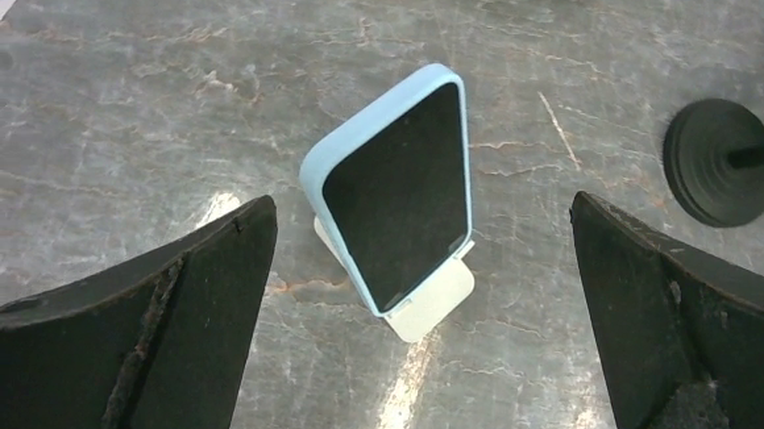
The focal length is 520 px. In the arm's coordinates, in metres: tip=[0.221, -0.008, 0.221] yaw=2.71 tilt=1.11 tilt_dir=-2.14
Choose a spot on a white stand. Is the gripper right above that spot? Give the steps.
White stand: pixel (443, 291)
Where the gripper would land: (376, 225)
Gap right in the picture: about 0.072 m
Gap up in the picture: about -0.036 m
Picture right, in the arm's axes = (cos(yaw), sin(yaw)) = (cos(2.71), sin(2.71)) = (-0.908, 0.418)
Picture up, in the arm's axes = (-sin(yaw), cos(yaw)) = (-0.418, -0.908)
Move = gap right * picture right + gap up * picture up = 0.072 * (-0.908, 0.418) + (-0.036) * (-0.418, -0.908) = (-0.050, 0.063) m
Target = tip + move = (0.221, -0.008) + (-0.050, 0.063) = (0.171, 0.055) m
Distance to move = sqrt((-0.050)^2 + 0.063^2) = 0.080 m
Lined up (within 0.02 m)? 0.080 >= 0.02, so no
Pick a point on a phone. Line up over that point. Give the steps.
Phone: pixel (385, 182)
Where the gripper would land: (376, 225)
Gap right in the picture: about 0.001 m
Gap up in the picture: about 0.016 m
Picture right, in the arm's axes = (cos(yaw), sin(yaw)) = (cos(2.71), sin(2.71)) = (-0.908, 0.418)
Picture up, in the arm's axes = (-sin(yaw), cos(yaw)) = (-0.418, -0.908)
Move = gap right * picture right + gap up * picture up = 0.001 * (-0.908, 0.418) + 0.016 * (-0.418, -0.908) = (-0.008, -0.014) m
Target = tip + move = (0.221, -0.008) + (-0.008, -0.014) = (0.213, -0.022) m
Distance to move = sqrt((-0.008)^2 + (-0.014)^2) = 0.016 m
Lined up before the move (within 0.02 m)? 0.016 < 0.02, so yes
